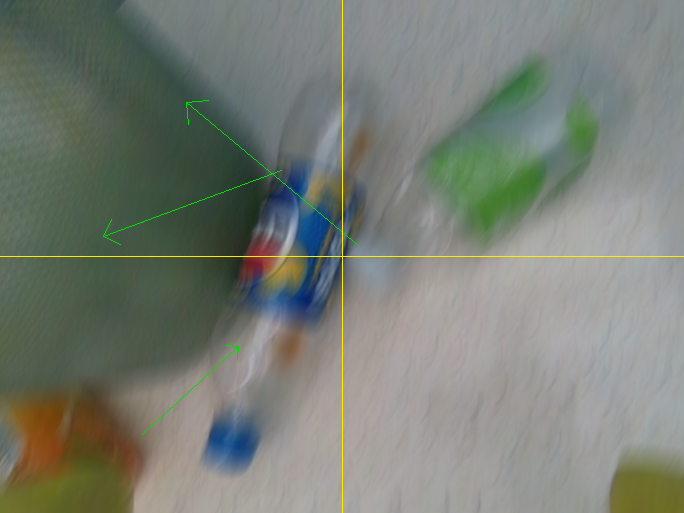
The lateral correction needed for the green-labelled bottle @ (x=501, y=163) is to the right.
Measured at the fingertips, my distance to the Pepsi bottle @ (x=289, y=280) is 183 millimetres.
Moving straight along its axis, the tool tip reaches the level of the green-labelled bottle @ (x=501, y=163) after 176 millimetres.
